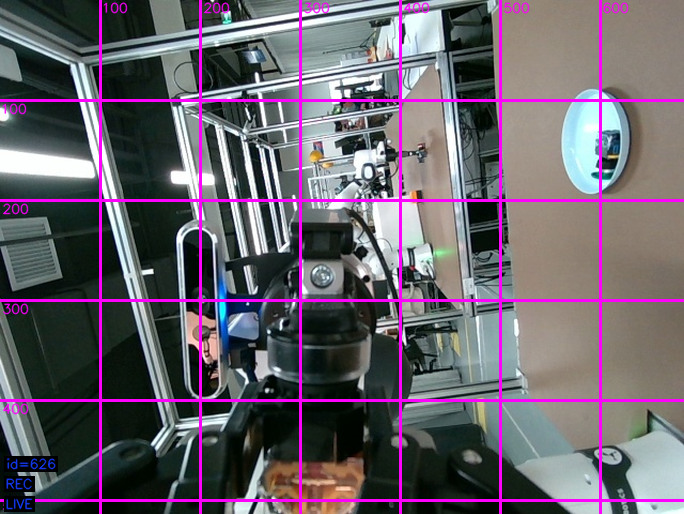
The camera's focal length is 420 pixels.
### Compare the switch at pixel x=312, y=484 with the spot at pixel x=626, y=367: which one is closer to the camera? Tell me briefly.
The switch at pixel x=312, y=484, I think.

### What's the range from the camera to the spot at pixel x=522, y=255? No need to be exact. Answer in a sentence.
It's 46 inches away.

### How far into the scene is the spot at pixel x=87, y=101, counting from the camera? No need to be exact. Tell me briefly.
About 46 inches.

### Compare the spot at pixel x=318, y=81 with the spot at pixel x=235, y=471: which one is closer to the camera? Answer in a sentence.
I'd say the spot at pixel x=235, y=471.

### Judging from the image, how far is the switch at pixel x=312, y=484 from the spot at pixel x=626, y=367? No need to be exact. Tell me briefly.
33 inches

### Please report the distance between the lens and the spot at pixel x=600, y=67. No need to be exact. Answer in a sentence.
Its depth is about 28 inches.

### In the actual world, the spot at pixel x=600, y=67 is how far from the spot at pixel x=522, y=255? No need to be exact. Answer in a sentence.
I'd say 22 inches.

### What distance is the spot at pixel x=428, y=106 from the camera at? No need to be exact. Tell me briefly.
Around 83 inches.

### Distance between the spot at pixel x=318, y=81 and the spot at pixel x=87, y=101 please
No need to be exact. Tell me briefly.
Around 37 inches, point to point.

